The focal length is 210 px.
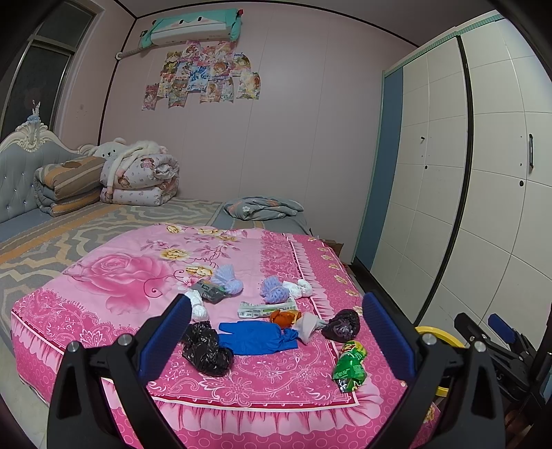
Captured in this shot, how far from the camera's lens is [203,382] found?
0.24 metres

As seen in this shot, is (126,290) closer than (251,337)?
No

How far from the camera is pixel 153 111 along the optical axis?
63.05 inches

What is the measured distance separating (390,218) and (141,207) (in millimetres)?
1911

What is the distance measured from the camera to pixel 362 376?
0.839ft

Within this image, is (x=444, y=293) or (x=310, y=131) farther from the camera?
(x=310, y=131)

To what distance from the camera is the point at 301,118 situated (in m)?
1.69

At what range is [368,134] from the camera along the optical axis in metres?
1.72

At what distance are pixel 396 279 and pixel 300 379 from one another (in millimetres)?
1308

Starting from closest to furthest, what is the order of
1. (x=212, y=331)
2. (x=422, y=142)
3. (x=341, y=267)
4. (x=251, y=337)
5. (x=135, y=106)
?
(x=212, y=331) < (x=251, y=337) < (x=341, y=267) < (x=422, y=142) < (x=135, y=106)

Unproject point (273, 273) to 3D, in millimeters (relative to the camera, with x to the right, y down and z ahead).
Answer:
(-10, 120, 656)

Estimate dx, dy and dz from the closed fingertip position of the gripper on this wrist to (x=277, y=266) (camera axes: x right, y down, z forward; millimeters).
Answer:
(4, 72, 569)

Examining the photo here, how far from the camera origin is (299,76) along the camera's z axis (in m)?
1.55

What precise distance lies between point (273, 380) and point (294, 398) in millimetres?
46

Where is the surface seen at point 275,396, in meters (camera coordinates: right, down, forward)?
(-0.001, 0.231, 0.239)

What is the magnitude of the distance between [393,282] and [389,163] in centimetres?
96.4

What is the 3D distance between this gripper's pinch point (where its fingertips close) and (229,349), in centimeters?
22.8

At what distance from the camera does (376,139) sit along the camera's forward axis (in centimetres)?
172.7

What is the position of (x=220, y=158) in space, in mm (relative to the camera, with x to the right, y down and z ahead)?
(-509, -694, 1791)

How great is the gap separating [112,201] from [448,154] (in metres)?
2.35

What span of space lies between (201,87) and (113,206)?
4.340ft

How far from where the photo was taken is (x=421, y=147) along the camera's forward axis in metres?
1.09

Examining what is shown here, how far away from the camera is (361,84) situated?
1.55m

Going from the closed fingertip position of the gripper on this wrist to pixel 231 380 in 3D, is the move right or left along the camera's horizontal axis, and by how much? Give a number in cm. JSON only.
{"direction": "left", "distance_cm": 6.8}

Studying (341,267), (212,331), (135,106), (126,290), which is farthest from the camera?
(135,106)

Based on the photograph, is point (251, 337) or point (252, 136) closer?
point (251, 337)

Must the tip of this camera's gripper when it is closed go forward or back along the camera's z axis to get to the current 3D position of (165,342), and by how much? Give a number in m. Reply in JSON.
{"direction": "back", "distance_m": 0.054}
